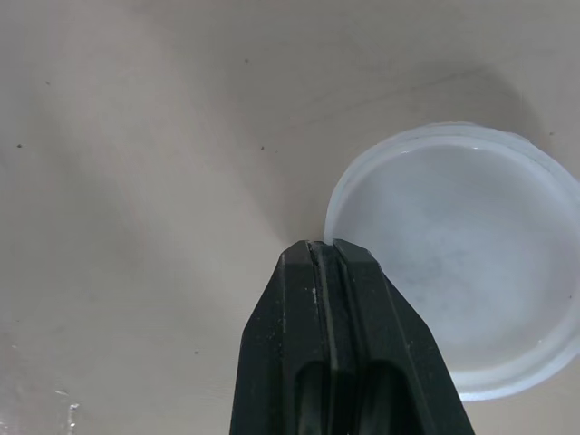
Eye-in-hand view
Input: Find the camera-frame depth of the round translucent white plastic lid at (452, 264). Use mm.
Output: 96 mm
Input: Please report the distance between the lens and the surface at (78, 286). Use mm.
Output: 109 mm
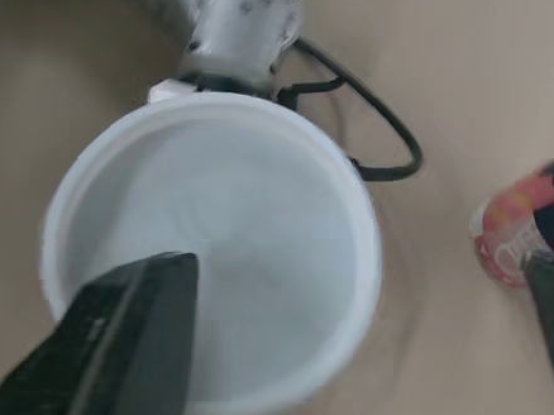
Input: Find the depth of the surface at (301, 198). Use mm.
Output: 108 mm
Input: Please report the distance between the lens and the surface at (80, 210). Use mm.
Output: 102 mm
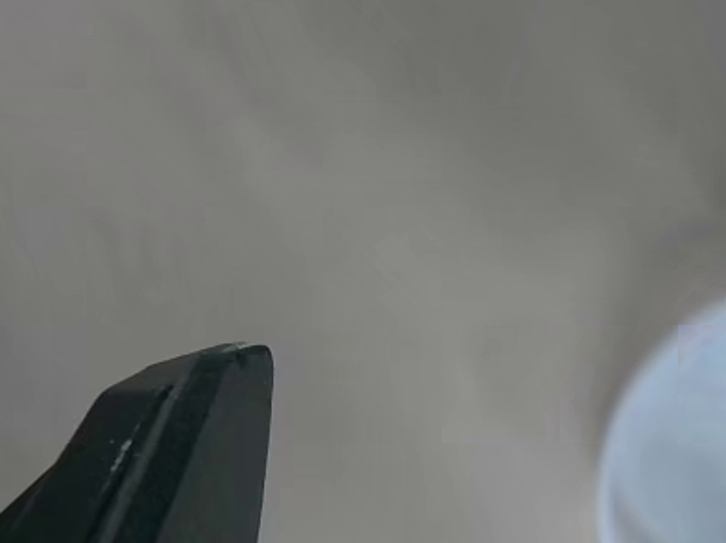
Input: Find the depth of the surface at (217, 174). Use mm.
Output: 143 mm
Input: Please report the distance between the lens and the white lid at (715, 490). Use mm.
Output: 114 mm
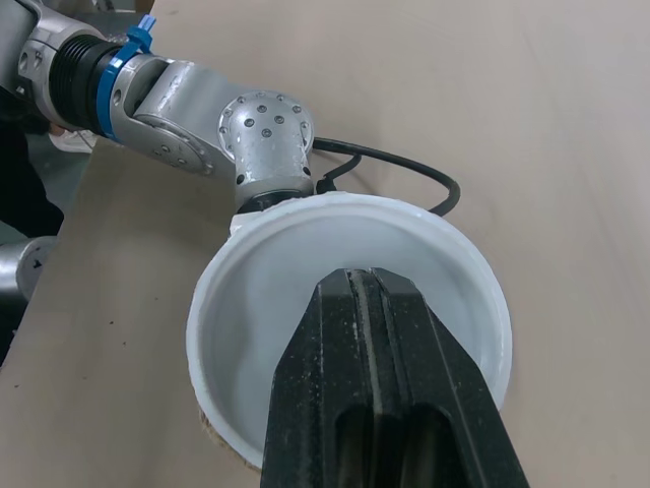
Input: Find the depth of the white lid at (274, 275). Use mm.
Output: 100 mm
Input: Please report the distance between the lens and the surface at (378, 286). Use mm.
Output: 77 mm
